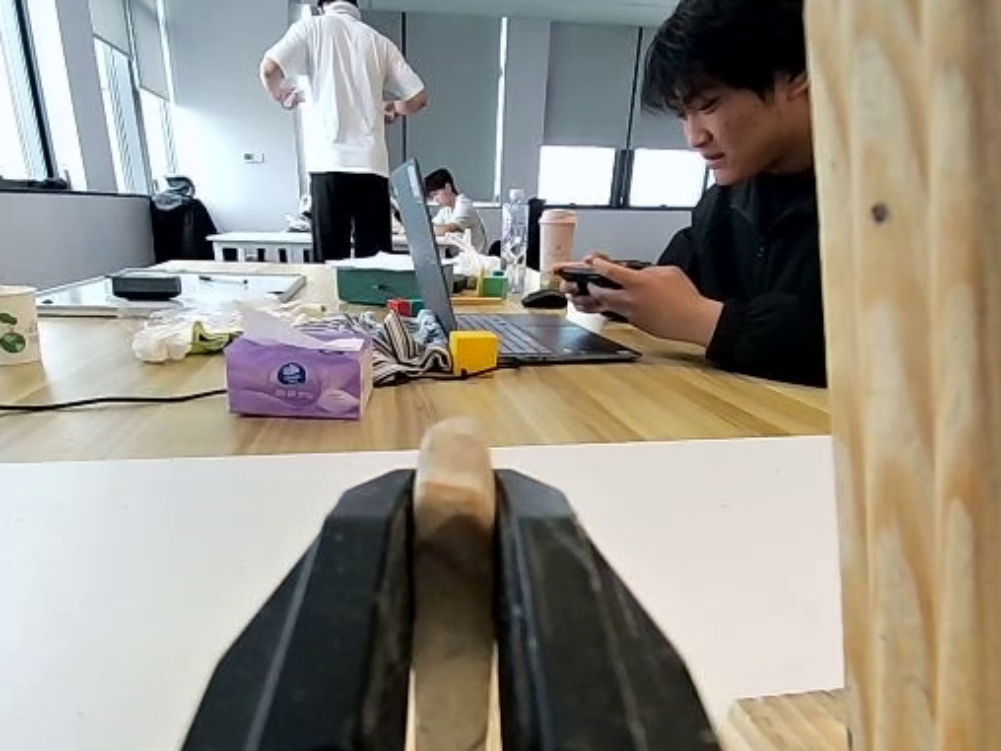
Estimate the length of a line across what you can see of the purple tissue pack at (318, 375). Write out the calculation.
Real size ≈ 10.8 cm
Edges: (227, 375), (371, 375)
Size in the image = 371 − 227 = 144 px
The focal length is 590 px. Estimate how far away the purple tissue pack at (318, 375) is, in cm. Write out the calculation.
Distance = focal length × real size / size in the image = 590 × 10.8 / 144 = 44.2 cm
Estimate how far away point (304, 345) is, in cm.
45.2
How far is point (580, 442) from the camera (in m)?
0.399
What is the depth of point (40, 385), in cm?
48.9
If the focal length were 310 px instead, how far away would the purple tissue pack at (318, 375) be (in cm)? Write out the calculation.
Distance = focal length × real size / size in the image = 310 × 10.8 / 144 = 23.2 cm
